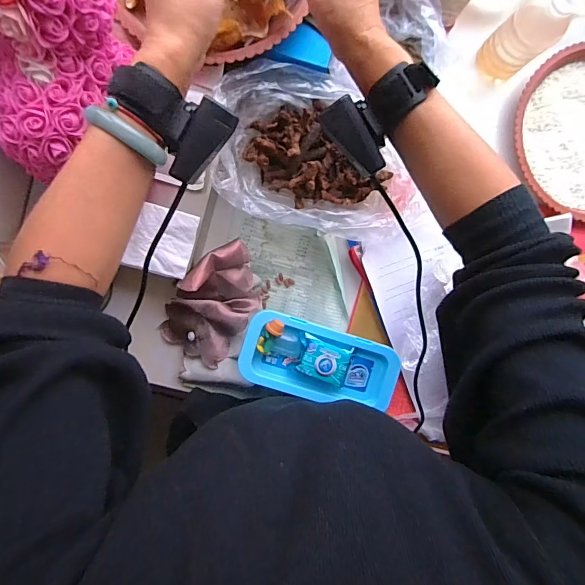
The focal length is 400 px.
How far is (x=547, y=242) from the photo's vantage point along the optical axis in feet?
0.930

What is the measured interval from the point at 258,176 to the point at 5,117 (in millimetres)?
273

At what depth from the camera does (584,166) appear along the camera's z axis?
0.576m

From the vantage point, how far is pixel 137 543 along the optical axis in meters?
0.193

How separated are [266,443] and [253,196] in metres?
0.327

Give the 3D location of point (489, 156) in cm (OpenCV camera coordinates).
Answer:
(15.0, -10.4, 30.2)

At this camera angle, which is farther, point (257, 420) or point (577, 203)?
point (577, 203)

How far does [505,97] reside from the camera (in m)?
0.573

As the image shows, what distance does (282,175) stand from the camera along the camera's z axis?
1.730 feet

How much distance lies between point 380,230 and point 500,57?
0.281 meters

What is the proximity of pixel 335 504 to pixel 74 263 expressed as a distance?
0.237 meters

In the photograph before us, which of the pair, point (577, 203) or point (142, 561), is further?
point (577, 203)

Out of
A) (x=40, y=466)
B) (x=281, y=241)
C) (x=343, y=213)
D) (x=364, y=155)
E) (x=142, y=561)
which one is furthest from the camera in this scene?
(x=281, y=241)

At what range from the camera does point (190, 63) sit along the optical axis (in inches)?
11.72

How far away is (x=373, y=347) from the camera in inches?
18.08

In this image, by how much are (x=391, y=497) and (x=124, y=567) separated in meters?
0.143

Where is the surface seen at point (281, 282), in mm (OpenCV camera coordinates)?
(-16, -14, 562)

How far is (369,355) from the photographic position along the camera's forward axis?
18.20 inches

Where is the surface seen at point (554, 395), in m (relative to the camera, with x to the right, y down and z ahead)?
(0.162, 0.064, 0.245)

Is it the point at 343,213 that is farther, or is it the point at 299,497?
the point at 343,213

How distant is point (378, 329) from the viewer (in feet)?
1.860

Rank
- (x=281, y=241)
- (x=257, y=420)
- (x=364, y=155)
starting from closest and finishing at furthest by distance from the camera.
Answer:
1. (x=257, y=420)
2. (x=364, y=155)
3. (x=281, y=241)

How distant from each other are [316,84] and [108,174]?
0.298m
